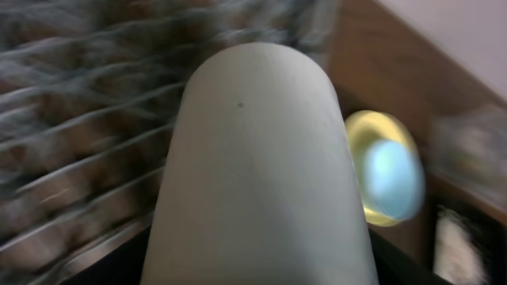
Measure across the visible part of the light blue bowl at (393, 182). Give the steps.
Actual size ≈ 12.4 cm
Opposite edges: (393, 141), (393, 218)
Size in pixels = 218 − 141 = 77 px
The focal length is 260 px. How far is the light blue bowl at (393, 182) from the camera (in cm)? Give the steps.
Distance = focal length × actual size ÷ size in pixels = 260 × 12.4 ÷ 77 = 41.9 cm
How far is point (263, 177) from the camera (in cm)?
6.4
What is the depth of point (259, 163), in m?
0.065
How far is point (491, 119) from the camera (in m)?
0.485
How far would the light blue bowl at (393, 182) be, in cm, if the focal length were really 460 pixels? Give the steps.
Distance = focal length × actual size ÷ size in pixels = 460 × 12.4 ÷ 77 = 74.1 cm
